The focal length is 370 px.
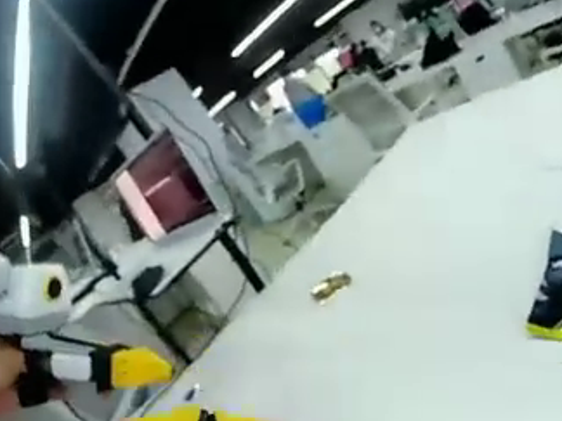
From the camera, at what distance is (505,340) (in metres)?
0.263

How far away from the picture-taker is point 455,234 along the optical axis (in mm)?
465

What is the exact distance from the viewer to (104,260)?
143.5cm

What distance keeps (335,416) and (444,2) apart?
5429mm

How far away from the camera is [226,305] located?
6.791ft

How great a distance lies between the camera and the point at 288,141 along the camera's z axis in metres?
3.248

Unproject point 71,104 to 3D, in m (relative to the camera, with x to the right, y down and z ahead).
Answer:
(-0.457, -0.253, 0.708)

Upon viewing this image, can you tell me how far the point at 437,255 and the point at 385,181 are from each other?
407 millimetres

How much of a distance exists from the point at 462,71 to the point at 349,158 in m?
1.093

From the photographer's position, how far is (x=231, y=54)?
5.567 m

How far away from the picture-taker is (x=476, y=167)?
604mm

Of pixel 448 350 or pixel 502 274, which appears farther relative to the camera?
pixel 502 274

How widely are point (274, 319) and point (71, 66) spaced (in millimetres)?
594

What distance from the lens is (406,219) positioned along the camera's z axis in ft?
1.962

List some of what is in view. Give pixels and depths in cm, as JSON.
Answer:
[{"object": "small gold packet", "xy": [330, 286], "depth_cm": 53.8}]

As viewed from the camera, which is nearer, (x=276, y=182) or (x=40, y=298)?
(x=40, y=298)

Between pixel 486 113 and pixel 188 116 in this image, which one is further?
pixel 188 116

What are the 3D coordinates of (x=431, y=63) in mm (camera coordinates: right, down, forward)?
(1115, -1042, 2328)
